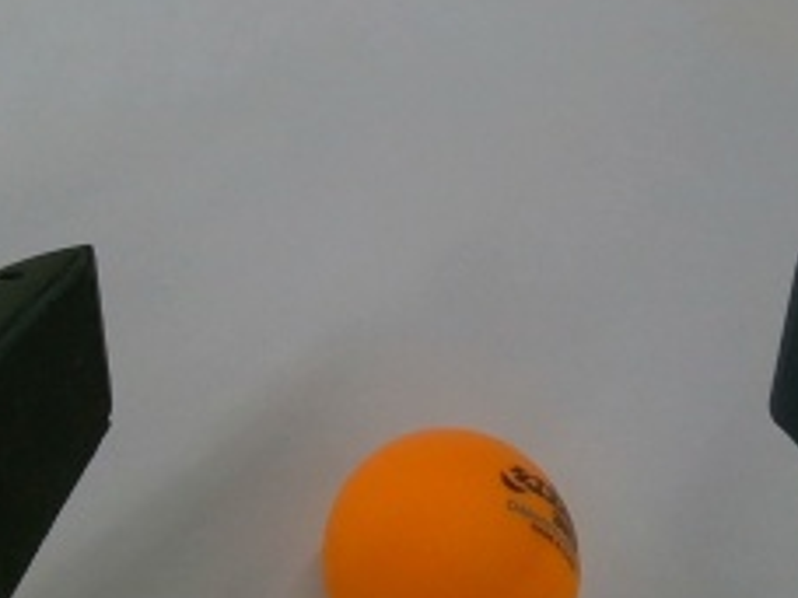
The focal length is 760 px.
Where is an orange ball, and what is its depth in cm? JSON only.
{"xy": [449, 536], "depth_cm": 10.7}
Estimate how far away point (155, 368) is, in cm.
15.4
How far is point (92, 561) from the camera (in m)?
0.132
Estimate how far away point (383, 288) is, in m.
0.174
